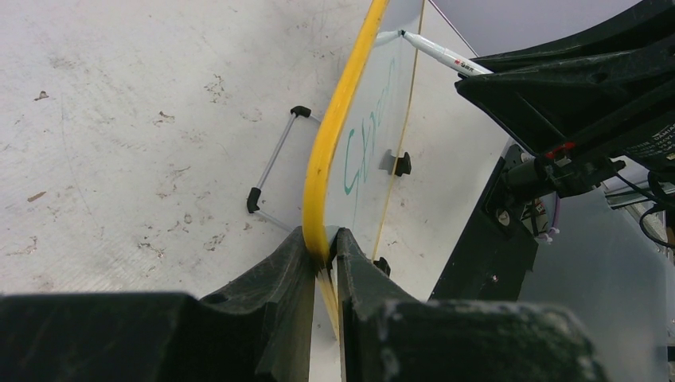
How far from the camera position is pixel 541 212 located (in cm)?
59.3

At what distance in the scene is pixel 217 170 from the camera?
1.151ft

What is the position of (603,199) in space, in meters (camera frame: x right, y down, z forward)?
(0.594, 0.009, 0.754)

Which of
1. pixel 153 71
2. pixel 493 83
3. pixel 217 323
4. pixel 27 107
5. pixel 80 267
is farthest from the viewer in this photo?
pixel 153 71

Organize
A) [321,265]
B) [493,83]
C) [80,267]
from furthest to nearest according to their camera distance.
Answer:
[80,267], [493,83], [321,265]

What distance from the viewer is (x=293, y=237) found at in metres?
0.126

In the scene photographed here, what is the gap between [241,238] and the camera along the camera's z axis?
339mm

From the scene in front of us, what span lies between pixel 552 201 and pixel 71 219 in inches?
28.48

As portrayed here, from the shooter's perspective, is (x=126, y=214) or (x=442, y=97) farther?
(x=442, y=97)

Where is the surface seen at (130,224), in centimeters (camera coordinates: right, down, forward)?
(-17.8, 2.5, 29.6)

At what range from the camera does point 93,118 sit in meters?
0.312

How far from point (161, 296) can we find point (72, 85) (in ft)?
1.229

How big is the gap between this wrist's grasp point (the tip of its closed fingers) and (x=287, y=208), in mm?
230

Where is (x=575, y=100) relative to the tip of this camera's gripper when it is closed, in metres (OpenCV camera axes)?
(0.160, -0.078, 0.071)

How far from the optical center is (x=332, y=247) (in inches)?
5.10

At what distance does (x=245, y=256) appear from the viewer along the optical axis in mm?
334

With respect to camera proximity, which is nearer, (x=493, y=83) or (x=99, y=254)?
(x=493, y=83)

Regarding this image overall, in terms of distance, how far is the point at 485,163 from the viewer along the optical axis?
1.913 ft

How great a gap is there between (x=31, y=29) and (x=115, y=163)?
0.150 m

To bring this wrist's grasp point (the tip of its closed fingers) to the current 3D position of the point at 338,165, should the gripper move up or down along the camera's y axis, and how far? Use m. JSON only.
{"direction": "up", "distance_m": 0.028}

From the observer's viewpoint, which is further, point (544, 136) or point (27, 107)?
point (27, 107)

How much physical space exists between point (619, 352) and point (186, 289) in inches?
27.63

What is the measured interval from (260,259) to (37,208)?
18.4 cm

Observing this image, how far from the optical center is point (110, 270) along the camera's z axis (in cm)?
27.7

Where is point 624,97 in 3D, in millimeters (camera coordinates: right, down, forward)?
(175, -59, 206)

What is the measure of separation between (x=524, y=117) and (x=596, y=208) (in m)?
0.640

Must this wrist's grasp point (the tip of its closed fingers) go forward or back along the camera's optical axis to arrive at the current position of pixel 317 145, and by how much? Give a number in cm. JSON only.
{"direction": "back", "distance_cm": 3.8}
